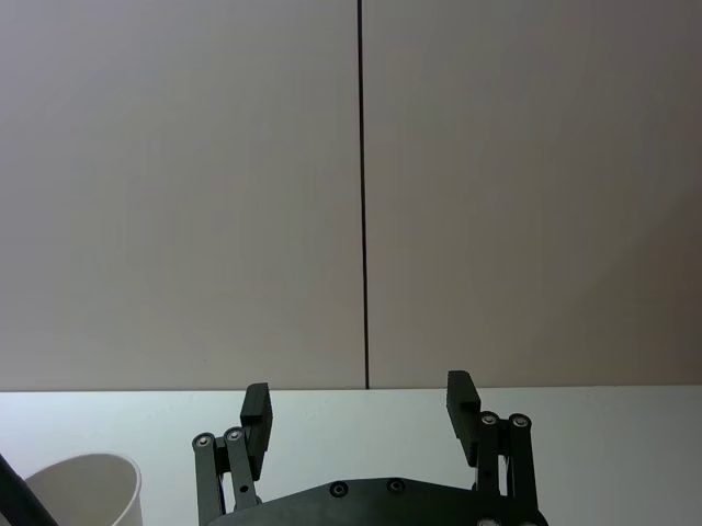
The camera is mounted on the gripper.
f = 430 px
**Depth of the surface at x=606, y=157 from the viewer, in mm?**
449mm

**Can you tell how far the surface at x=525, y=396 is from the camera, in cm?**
52.5cm

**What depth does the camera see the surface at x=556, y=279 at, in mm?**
495mm

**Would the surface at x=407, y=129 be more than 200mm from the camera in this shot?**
yes

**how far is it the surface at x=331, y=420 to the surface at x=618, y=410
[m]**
0.331m

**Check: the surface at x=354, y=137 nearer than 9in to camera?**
no

